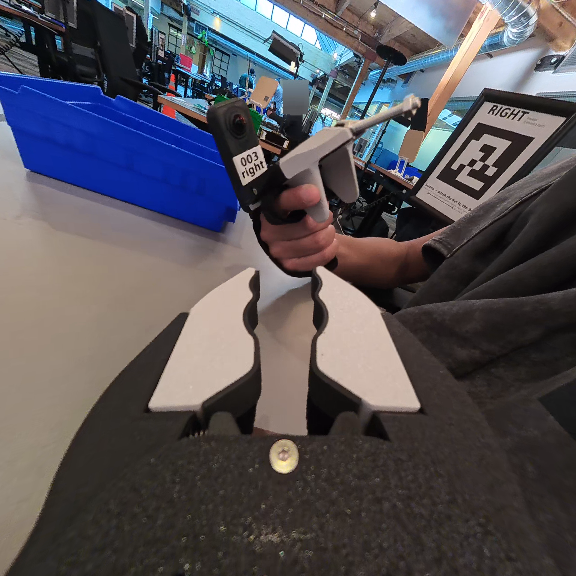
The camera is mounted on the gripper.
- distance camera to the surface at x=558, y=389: 18.2 cm
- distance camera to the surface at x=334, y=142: 16.1 cm
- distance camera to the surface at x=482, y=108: 62.8 cm
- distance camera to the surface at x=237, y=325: 8.7 cm
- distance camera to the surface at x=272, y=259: 27.0 cm
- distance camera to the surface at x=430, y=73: 474.5 cm
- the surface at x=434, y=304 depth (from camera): 29.4 cm
